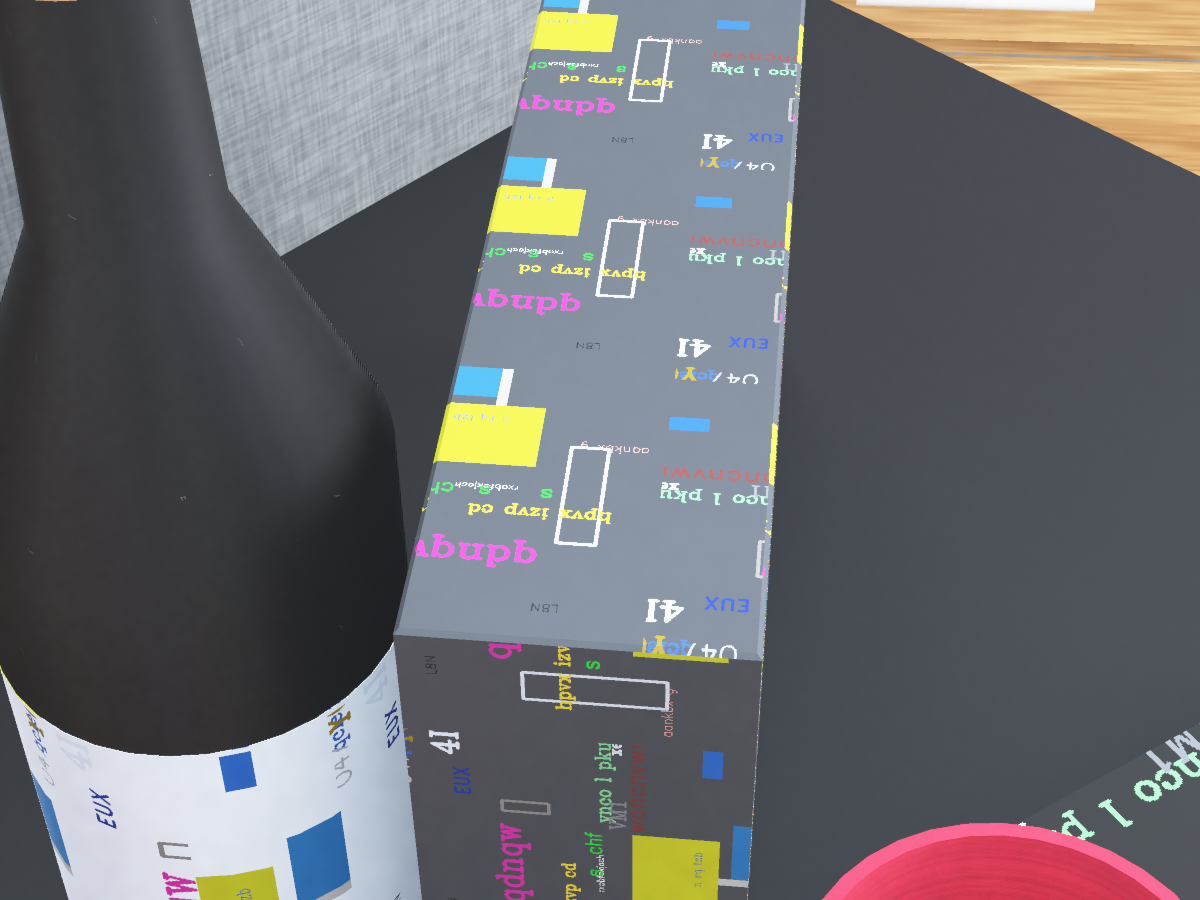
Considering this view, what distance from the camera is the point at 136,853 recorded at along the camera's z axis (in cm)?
39.2

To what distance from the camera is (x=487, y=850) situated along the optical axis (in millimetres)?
359

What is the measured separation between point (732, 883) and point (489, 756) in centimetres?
4.9

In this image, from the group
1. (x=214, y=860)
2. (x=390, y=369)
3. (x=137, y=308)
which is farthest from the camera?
(x=390, y=369)

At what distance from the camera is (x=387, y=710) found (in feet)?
1.30

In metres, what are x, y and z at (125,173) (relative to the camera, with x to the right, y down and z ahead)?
(-0.069, -0.040, 0.317)

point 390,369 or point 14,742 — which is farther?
point 390,369

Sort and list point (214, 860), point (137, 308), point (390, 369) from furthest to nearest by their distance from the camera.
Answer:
point (390, 369), point (214, 860), point (137, 308)

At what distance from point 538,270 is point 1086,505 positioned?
28.8 centimetres

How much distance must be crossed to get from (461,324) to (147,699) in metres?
0.34

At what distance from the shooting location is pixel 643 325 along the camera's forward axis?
1.236 ft

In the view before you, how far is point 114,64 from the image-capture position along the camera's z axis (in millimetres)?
305

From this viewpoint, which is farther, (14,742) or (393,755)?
(14,742)

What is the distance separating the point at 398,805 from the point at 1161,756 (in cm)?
20.3

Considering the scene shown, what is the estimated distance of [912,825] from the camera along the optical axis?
54.4cm

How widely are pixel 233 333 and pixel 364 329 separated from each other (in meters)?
0.35

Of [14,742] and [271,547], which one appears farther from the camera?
[14,742]

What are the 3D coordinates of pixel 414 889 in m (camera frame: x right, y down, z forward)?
(-0.037, 0.089, 0.436)

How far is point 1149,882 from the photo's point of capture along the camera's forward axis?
1.357ft

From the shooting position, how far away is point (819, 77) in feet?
2.60

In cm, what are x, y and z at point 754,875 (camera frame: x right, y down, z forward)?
(3.8, 10.5, 53.4)

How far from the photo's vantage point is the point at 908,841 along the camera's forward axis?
421mm

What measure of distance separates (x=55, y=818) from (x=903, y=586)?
0.906ft
